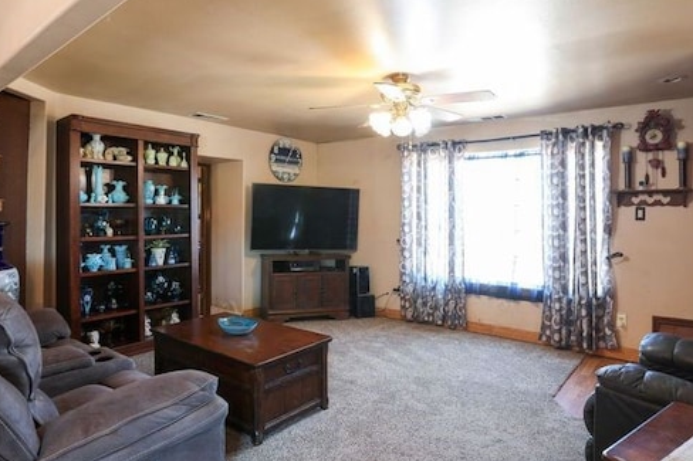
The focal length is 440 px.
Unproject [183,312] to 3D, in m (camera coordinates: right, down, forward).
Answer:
(-1.65, 0.83, 4.56)

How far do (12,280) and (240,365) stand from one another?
190 cm

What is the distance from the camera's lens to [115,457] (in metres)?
1.37

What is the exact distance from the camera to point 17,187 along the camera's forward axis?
351cm

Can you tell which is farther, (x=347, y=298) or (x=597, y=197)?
(x=347, y=298)

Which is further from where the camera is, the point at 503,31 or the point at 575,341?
the point at 575,341

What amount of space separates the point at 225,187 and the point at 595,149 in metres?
4.13

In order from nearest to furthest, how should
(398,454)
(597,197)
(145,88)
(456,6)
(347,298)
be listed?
(456,6) < (398,454) < (145,88) < (597,197) < (347,298)

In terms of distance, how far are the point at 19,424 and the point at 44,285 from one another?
2.99 metres

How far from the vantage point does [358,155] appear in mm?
5858

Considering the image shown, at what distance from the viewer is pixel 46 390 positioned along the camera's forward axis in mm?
2157

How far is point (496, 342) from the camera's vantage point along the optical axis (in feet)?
14.9

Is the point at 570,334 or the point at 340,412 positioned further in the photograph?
the point at 570,334

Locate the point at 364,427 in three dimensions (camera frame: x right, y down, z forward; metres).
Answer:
(0.11, 1.18, 2.75)

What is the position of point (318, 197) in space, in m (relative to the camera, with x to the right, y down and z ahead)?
(-0.35, -0.42, 5.56)

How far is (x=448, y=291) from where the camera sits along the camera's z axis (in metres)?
5.05

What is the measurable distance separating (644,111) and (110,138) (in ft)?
16.0

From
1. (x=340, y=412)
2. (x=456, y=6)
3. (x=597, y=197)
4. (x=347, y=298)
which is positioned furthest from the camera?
(x=347, y=298)

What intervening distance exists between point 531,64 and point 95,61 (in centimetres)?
287

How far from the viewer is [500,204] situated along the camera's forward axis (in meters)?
4.76

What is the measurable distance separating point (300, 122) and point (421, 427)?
328 cm

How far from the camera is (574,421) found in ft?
9.43

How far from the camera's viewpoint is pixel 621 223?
163 inches
